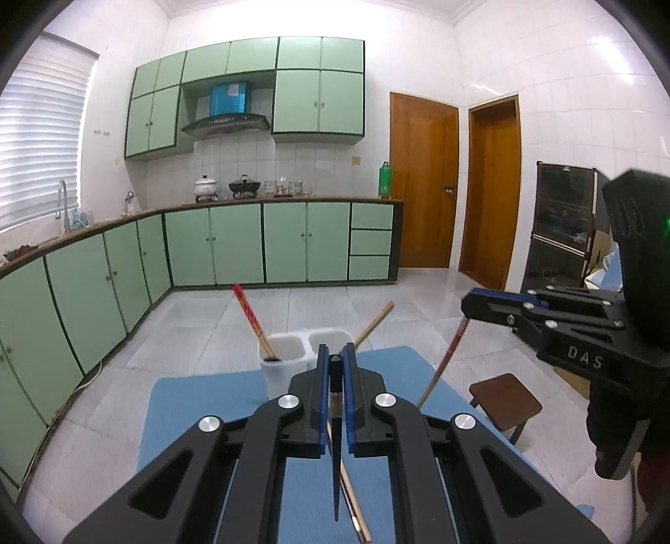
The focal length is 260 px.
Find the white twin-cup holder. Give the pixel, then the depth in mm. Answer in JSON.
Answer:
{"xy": [293, 347], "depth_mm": 401}

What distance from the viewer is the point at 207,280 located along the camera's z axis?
6.926 ft

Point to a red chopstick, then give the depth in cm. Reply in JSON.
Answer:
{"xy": [251, 317], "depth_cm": 37.9}

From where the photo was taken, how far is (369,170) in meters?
2.440

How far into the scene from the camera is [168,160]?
6.858ft

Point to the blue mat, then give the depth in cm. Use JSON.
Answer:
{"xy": [183, 401], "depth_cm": 38.0}

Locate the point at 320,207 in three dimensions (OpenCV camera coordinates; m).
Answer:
(-0.111, -0.616, 2.011)

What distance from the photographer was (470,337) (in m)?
1.505

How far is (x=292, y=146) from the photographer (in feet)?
7.415

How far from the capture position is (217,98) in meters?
1.717

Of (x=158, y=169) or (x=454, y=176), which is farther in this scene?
(x=454, y=176)

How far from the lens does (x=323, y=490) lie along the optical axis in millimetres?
258

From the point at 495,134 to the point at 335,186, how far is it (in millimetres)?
1888

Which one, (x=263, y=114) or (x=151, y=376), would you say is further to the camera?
(x=263, y=114)

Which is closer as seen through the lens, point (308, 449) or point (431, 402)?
point (308, 449)

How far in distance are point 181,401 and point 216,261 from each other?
1884mm

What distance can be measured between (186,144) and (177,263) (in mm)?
1173

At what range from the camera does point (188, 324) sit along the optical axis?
1.567 metres

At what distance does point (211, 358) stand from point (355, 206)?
5.111 feet

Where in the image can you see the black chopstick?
(336, 451)

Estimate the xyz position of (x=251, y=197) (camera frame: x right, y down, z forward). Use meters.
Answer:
(-0.728, -0.759, 2.076)
